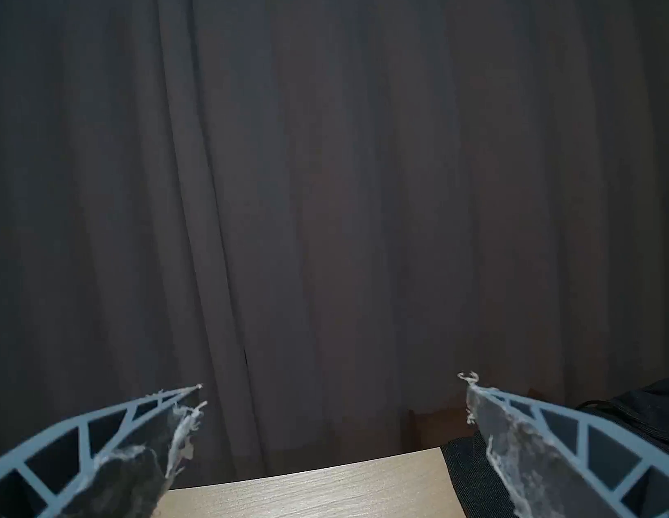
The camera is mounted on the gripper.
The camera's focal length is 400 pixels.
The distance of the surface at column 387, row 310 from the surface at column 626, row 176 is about 0.75m.
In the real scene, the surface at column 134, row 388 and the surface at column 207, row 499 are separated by 0.77m, point to point.
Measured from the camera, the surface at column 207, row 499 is 0.35m away.
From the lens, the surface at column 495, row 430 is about 0.09m away.
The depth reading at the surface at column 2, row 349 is 0.96m.
